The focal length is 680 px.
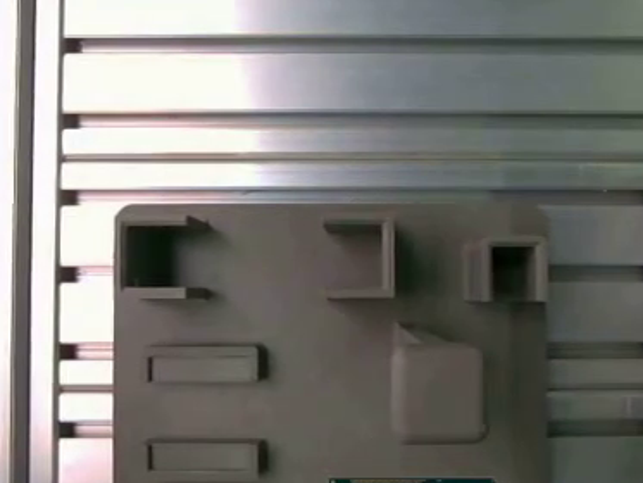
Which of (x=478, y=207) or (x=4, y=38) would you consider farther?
(x=4, y=38)

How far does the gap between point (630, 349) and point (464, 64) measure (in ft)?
0.56

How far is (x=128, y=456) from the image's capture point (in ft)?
1.13

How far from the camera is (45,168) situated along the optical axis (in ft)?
1.20

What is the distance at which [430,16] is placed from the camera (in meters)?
0.36

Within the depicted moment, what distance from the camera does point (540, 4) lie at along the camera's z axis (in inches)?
13.94

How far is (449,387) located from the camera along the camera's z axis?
20.1cm

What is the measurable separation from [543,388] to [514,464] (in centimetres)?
4.1

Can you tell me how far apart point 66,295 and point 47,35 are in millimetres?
137

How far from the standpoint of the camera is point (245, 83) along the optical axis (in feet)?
1.19

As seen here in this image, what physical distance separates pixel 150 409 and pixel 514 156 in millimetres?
226

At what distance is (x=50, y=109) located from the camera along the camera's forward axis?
1.205 feet

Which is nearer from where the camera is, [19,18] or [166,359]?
[166,359]

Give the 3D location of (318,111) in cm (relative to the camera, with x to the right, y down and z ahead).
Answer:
(-0.1, -6.7, 35.8)

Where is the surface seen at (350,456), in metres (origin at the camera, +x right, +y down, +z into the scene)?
(0.015, 0.108, 0.339)

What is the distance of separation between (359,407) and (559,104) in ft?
0.62

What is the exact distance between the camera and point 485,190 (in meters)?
0.35

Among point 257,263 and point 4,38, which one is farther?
point 4,38

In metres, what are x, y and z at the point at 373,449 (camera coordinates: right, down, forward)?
(0.026, 0.104, 0.338)

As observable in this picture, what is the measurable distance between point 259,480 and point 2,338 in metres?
0.15

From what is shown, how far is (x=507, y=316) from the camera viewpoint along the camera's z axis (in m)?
0.34
